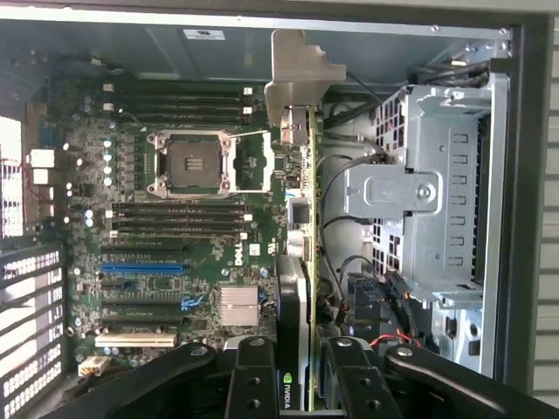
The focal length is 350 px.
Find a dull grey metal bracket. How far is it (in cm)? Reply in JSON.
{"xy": [381, 191], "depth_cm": 31.2}
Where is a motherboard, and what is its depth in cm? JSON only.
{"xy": [177, 196], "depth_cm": 38.2}
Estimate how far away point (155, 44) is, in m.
0.291
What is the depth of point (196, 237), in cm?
38.5
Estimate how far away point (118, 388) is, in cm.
8.0
